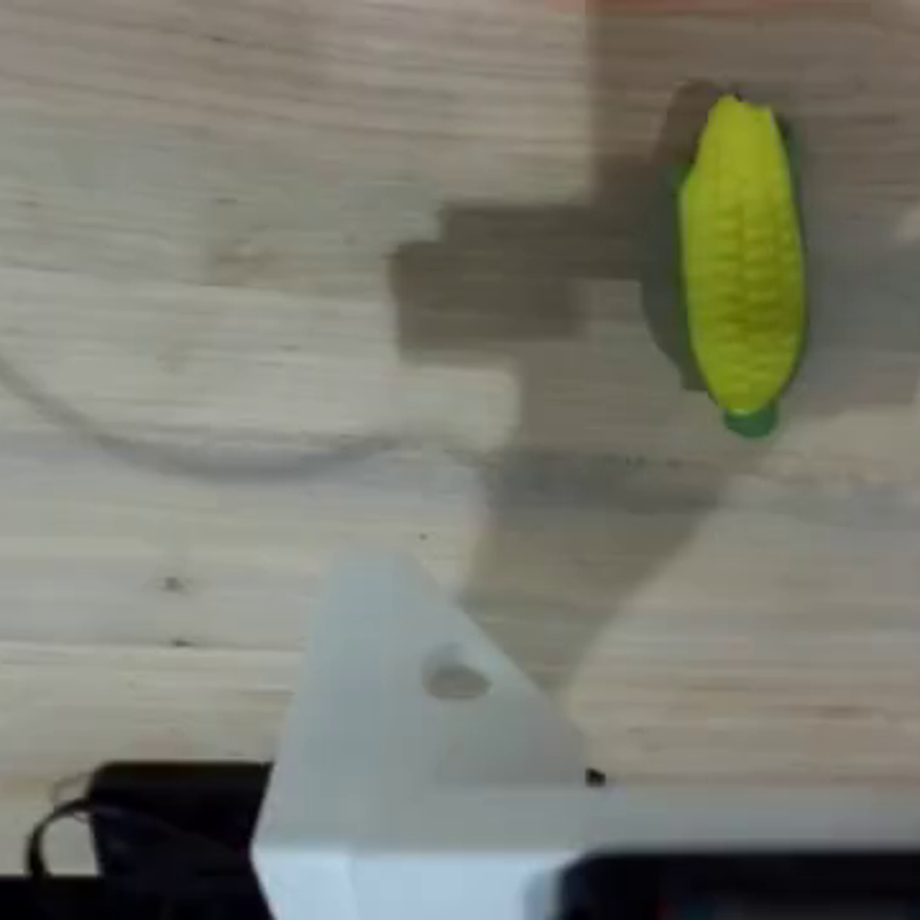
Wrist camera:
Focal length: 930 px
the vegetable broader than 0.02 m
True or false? True
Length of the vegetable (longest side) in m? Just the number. 0.091
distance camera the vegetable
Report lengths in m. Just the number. 0.238
